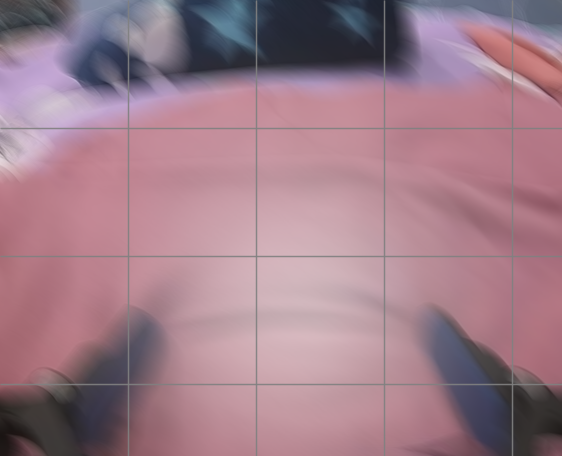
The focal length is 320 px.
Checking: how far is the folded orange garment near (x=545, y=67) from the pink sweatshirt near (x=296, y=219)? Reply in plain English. The folded orange garment near (x=545, y=67) and the pink sweatshirt near (x=296, y=219) sit about 343 millimetres from each other.
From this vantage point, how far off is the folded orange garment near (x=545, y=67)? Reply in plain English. The range from the camera to the folded orange garment near (x=545, y=67) is 230 millimetres.
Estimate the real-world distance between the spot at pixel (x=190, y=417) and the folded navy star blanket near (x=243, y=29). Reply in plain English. The distance separating the spot at pixel (x=190, y=417) and the folded navy star blanket near (x=243, y=29) is roughly 245 millimetres.
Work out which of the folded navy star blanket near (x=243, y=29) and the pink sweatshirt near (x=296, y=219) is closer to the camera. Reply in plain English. Of the folded navy star blanket near (x=243, y=29) and the pink sweatshirt near (x=296, y=219), the lower depth value goes to the pink sweatshirt.
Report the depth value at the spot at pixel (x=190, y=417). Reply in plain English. The spot at pixel (x=190, y=417) sits 81 millimetres from the camera.
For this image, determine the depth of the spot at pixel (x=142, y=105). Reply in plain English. The estimated depth of the spot at pixel (x=142, y=105) from the camera is 208 millimetres.
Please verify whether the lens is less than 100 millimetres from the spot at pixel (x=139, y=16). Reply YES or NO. NO
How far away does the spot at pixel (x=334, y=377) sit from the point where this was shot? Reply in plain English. Seen from the camera, the spot at pixel (x=334, y=377) lies at a depth of 89 millimetres.
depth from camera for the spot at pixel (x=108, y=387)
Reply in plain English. The range from the camera to the spot at pixel (x=108, y=387) is 68 millimetres.
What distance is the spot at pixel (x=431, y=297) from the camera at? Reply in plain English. The camera's distance to the spot at pixel (x=431, y=297) comes out to 102 millimetres.
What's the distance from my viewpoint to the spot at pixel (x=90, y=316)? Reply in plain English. From the lens, the spot at pixel (x=90, y=316) is about 101 millimetres away.
